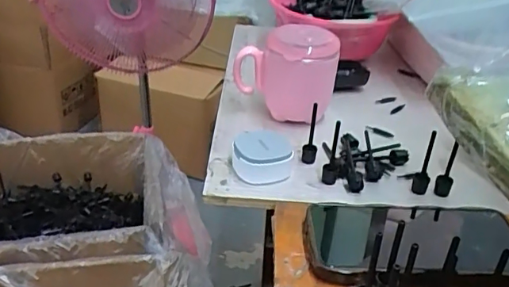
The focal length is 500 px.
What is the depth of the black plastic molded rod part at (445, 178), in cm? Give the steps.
Edges: (458, 143), (438, 195)
True span ≈ 5.1 cm
Span in pixels = √((458 − 438)² + (195 − 143)²) = 56 px
Depth = focal length × true span ÷ span in pixels = 500 × 5.1 ÷ 56 = 45.5 cm
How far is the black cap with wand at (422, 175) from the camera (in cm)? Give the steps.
Edges: (436, 131), (413, 193)
True span ≈ 6.0 cm
Span in pixels = √((436 − 413)² + (193 − 131)²) = 66 px
Depth = focal length × true span ÷ span in pixels = 500 × 6.0 ÷ 66 = 45.5 cm
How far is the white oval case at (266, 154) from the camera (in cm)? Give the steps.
Edges: (231, 157), (293, 157)
True span ≈ 5.9 cm
Span in pixels = 293 − 231 = 62 px
Depth = focal length × true span ÷ span in pixels = 500 × 5.9 ÷ 62 = 47.6 cm
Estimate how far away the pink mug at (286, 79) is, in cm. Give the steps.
Edges: (232, 71), (336, 71)
True span ≈ 11.7 cm
Span in pixels = 336 − 232 = 104 px
Depth = focal length × true span ÷ span in pixels = 500 × 11.7 ÷ 104 = 56.2 cm
